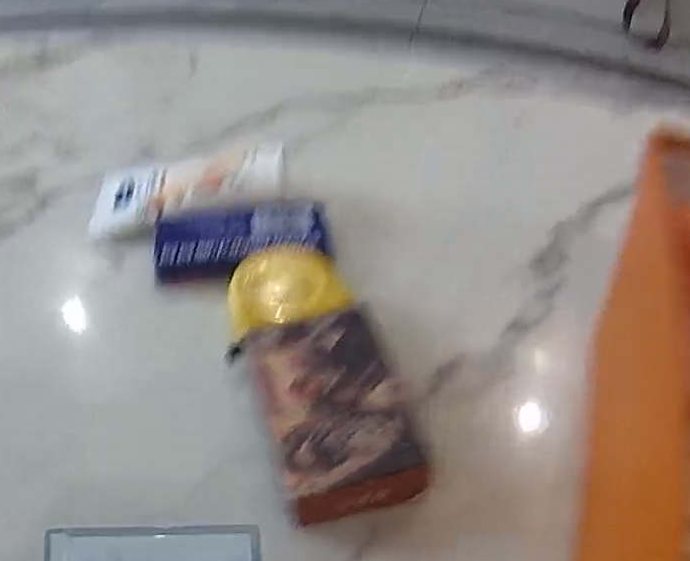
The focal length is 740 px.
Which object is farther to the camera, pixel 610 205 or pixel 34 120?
pixel 34 120

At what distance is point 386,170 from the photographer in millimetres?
452

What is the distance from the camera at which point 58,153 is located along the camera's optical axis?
1.585ft

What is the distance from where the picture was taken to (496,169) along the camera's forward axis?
1.496ft

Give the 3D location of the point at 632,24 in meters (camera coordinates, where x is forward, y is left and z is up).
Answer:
(1.570, -0.686, 0.602)

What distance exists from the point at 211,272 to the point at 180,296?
0.020 metres

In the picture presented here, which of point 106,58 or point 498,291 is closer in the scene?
point 498,291

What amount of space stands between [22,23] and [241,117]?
1546 mm

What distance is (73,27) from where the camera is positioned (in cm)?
167.4

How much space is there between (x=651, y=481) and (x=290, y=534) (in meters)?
0.148

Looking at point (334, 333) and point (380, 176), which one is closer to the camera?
point (334, 333)

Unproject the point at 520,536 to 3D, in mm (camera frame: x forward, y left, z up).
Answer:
(280, -73, -97)

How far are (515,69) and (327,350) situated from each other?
125.0cm

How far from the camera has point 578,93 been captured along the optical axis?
0.529m

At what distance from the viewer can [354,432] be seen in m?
0.287

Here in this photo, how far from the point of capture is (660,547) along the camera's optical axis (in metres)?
0.164

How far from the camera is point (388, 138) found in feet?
1.578

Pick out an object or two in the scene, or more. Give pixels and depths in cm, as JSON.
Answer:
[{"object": "dark blue tin", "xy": [241, 239], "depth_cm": 38.4}, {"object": "yellow disc", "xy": [286, 289], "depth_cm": 34.7}, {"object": "orange bin", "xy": [659, 389], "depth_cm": 20.5}, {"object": "brown picture box", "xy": [336, 414], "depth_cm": 29.3}, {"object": "white tube", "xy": [191, 194], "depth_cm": 40.4}]
